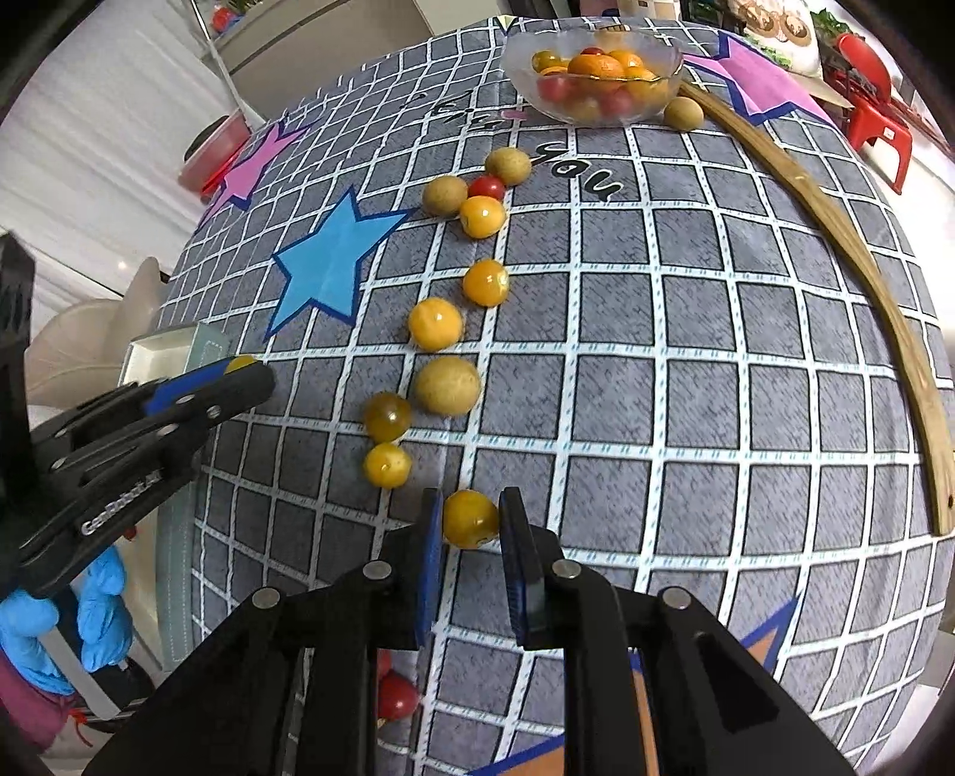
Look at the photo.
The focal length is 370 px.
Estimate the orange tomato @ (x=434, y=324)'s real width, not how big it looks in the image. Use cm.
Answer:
Somewhere near 2.5 centimeters.
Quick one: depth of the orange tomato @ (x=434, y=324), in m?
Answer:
Maybe 0.158 meters.
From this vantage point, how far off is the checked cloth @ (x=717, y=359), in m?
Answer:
Depth: 0.128 meters.
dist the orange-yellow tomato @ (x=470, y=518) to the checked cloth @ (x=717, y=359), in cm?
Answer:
Straight line: 11.9 centimeters.
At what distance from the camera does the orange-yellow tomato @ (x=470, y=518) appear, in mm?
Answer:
Around 113 millimeters.
